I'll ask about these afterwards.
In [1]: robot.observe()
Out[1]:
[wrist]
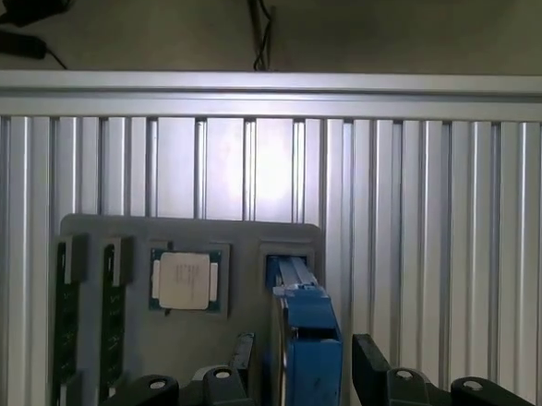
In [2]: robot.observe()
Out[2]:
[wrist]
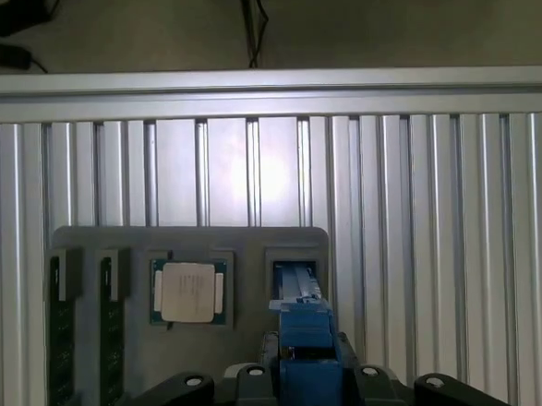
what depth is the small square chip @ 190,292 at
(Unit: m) 0.257 m.
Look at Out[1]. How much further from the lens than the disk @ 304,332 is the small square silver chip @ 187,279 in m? 0.139 m.
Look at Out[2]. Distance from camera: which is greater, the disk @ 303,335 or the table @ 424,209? The table.
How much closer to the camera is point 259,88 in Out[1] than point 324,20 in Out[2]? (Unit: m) 0.833 m.
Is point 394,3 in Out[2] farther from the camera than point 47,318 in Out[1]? Yes.
